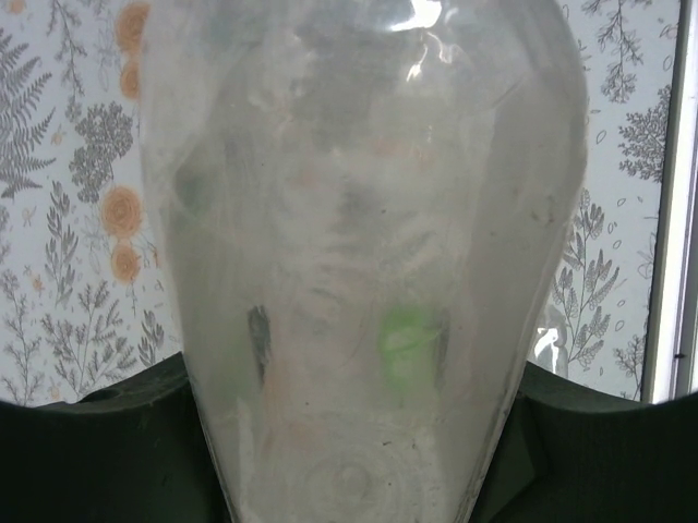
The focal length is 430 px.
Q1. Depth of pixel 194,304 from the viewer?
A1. 328 mm, roughly.

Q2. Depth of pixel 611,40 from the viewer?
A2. 246 mm, roughly.

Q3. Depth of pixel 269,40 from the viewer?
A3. 300 mm, roughly.

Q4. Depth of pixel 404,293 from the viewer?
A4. 285 mm, roughly.

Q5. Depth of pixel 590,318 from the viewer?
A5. 255 mm, roughly.

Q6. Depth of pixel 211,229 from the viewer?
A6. 322 mm, roughly.

